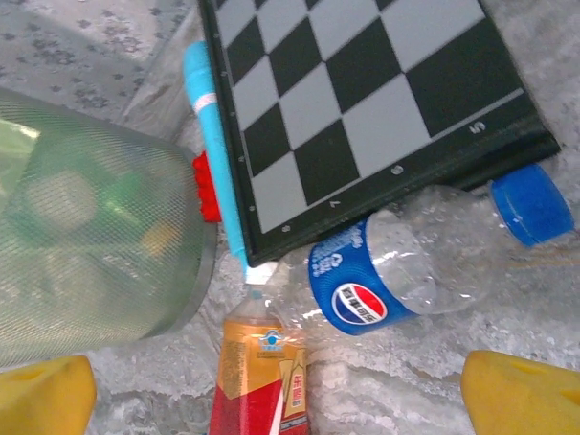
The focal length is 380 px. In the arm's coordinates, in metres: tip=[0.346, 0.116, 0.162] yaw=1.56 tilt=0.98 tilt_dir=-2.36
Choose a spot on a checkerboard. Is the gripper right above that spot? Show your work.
Checkerboard: at (350, 104)
Where the gripper would land: (481, 330)
Gap right in the image ≈ -0.039 m
Gap up in the image ≈ 0.123 m
Image right, in the arm's axes = (cos(yaw), sin(yaw)) = (cos(1.56), sin(1.56)) = (0.011, 1.000)
Image up, in the arm's axes = (-sin(yaw), cos(yaw)) = (-1.000, 0.011)
Move = gap right × image right + gap up × image up = -0.039 × (0.011, 1.000) + 0.123 × (-1.000, 0.011) = (-0.123, -0.038) m
Goal = tip + move = (0.346, 0.116) + (-0.123, -0.038) = (0.223, 0.078) m
Length of the move = √((-0.123)² + (-0.038)²) = 0.129 m
Lined up (within 0.02 m)? 0.129 ≥ 0.02, so no
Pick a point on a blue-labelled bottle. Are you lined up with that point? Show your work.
Blue-labelled bottle: at (398, 277)
Where the gripper would land: (481, 330)
Gap right in the image ≈ -0.013 m
Gap up in the image ≈ 0.026 m
Image right, in the arm's axes = (cos(yaw), sin(yaw)) = (cos(1.56), sin(1.56)) = (0.011, 1.000)
Image up, in the arm's axes = (-sin(yaw), cos(yaw)) = (-1.000, 0.011)
Move = gap right × image right + gap up × image up = -0.013 × (0.011, 1.000) + 0.026 × (-1.000, 0.011) = (-0.026, -0.013) m
Goal = tip + move = (0.346, 0.116) + (-0.026, -0.013) = (0.320, 0.103) m
Length of the move = √((-0.026)² + (-0.013)²) = 0.029 m
Lined up (within 0.02 m)? 0.029 ≥ 0.02, so no
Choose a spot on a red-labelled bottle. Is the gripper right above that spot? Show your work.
Red-labelled bottle: at (258, 394)
Where the gripper would land: (481, 330)
Gap right in the image ≈ -0.113 m
Gap up in the image ≈ -0.039 m
Image right, in the arm's axes = (cos(yaw), sin(yaw)) = (cos(1.56), sin(1.56)) = (0.011, 1.000)
Image up, in the arm's axes = (-sin(yaw), cos(yaw)) = (-1.000, 0.011)
Move = gap right × image right + gap up × image up = -0.113 × (0.011, 1.000) + (-0.039) × (-1.000, 0.011) = (0.038, -0.113) m
Goal = tip + move = (0.346, 0.116) + (0.038, -0.113) = (0.384, 0.003) m
Length of the move = √(0.038² + (-0.113)²) = 0.119 m
Lined up (within 0.02 m)? 0.119 ≥ 0.02, so no
